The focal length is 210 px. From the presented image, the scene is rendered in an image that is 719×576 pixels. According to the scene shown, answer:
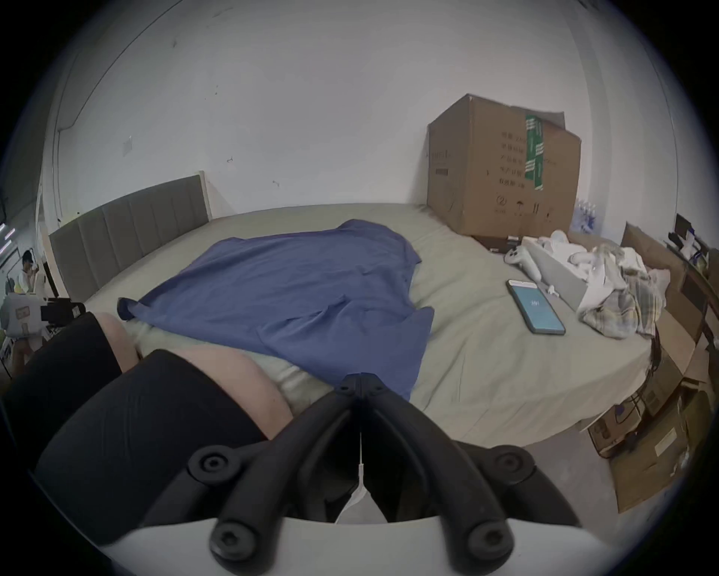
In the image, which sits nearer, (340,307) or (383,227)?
(340,307)

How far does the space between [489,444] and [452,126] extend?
3.023 feet

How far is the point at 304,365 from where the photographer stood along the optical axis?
0.23m

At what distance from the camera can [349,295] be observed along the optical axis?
35.5cm

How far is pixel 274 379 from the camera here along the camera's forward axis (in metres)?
0.22

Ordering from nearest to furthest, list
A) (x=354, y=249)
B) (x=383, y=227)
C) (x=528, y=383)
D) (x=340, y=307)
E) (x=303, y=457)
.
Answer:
(x=303, y=457) → (x=528, y=383) → (x=340, y=307) → (x=354, y=249) → (x=383, y=227)

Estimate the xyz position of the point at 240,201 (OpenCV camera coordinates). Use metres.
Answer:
(-0.821, -0.599, 1.248)

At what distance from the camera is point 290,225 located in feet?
2.63

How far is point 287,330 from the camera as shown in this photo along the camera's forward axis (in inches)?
11.05

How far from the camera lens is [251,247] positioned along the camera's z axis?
54.4 centimetres

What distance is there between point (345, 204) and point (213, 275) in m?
0.90

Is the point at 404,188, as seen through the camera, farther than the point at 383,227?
Yes

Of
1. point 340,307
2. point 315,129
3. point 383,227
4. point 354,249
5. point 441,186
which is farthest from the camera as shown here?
point 315,129

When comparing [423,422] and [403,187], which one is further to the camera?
[403,187]

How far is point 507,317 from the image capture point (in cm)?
29.8

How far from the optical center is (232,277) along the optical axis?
17.09 inches

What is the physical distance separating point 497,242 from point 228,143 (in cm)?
162.2

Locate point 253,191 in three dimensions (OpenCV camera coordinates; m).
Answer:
(-0.705, -0.646, 1.210)

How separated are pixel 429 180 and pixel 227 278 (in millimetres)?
1124

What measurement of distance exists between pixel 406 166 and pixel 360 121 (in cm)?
38.1

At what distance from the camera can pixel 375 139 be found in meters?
1.02

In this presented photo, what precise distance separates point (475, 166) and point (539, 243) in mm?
317

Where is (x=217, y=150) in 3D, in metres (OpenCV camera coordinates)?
(-0.979, -0.946, 1.051)
